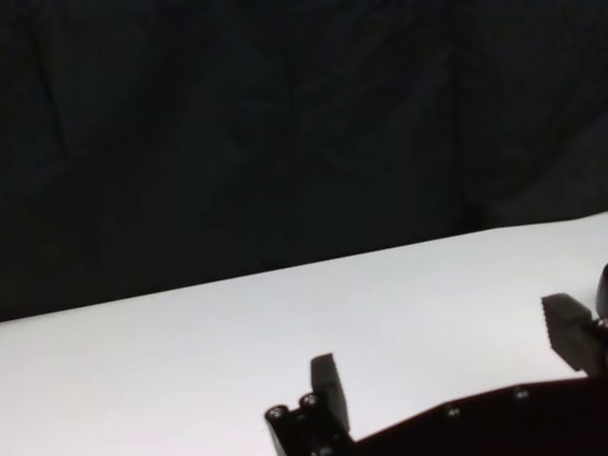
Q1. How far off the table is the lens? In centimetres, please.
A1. The camera is at 19.8 centimetres.

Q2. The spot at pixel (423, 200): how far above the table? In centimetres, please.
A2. Its height is 4.2 centimetres.

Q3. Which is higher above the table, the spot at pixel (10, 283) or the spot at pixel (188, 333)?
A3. The spot at pixel (10, 283) is higher.

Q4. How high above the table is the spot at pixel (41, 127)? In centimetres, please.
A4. It's 18.0 centimetres up.

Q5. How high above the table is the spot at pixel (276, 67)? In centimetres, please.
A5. It's 19.7 centimetres up.

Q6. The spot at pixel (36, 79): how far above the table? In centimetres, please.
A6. It's 21.9 centimetres up.

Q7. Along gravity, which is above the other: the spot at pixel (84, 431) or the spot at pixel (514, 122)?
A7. It's the spot at pixel (514, 122).

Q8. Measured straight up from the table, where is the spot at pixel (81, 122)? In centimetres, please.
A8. Its height is 17.9 centimetres.

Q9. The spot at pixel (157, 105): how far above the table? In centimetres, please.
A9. It's 18.2 centimetres up.

